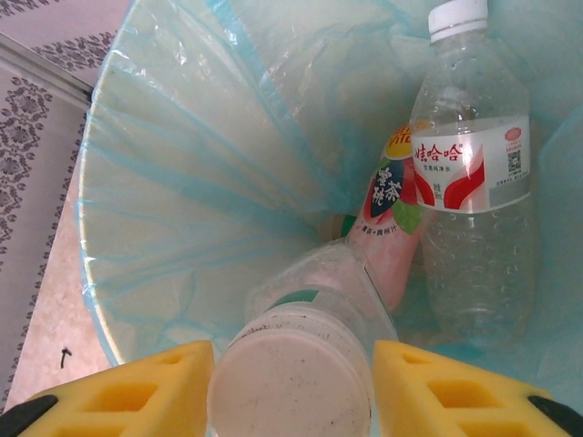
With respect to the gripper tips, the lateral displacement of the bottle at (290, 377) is 1 millimeter left.
